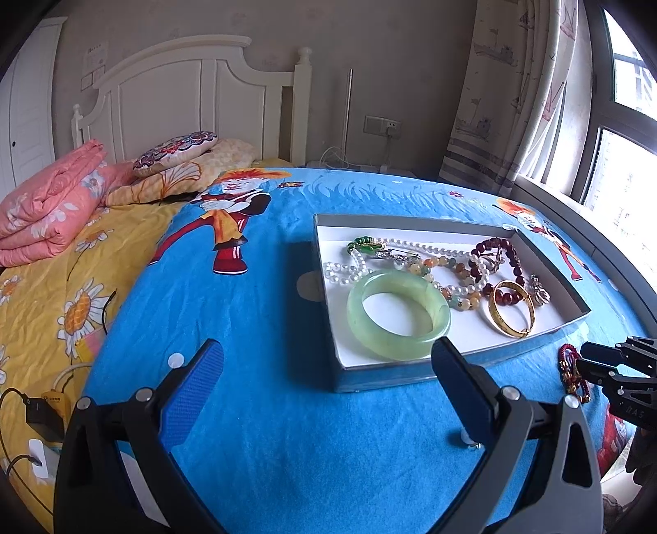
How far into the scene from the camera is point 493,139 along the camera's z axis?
2.321 ft

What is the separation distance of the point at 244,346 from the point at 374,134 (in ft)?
3.784

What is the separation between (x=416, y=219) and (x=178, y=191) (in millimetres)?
775

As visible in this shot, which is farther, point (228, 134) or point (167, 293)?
point (228, 134)

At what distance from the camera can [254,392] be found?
0.133 meters

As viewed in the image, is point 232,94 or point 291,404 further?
point 232,94

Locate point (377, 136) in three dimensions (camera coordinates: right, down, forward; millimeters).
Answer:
(233, -627, 1049)

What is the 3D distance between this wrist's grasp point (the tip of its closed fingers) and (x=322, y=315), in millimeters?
56

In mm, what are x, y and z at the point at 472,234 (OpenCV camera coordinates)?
(184, -46, 283)

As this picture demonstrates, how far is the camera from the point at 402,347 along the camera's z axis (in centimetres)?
14.5

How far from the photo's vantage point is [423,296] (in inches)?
7.49

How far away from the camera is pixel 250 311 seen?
0.183 metres

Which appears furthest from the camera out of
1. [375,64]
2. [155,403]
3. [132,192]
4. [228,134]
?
[228,134]

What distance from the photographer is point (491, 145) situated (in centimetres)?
72.3

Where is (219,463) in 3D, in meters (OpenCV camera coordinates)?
(-0.057, 0.101, 0.095)

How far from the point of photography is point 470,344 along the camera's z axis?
168 millimetres

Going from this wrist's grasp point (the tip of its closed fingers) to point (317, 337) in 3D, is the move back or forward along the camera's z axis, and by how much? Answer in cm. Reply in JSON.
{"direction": "forward", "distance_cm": 4.0}

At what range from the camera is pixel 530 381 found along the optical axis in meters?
0.139

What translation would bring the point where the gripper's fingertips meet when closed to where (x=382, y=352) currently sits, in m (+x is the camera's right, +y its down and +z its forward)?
(0.035, 0.016, 0.019)

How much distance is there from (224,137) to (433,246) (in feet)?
3.669

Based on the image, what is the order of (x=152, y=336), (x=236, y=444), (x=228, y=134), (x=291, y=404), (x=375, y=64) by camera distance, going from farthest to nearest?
(x=228, y=134) → (x=375, y=64) → (x=152, y=336) → (x=291, y=404) → (x=236, y=444)

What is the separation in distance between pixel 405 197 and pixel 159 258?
37.4 cm

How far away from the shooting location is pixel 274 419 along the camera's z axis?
121 millimetres

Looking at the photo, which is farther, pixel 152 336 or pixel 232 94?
pixel 232 94

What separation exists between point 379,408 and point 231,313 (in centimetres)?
12.3

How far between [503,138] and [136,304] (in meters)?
1.057

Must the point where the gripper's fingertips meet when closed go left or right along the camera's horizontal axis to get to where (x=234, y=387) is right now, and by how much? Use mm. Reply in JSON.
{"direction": "left", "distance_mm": 56}
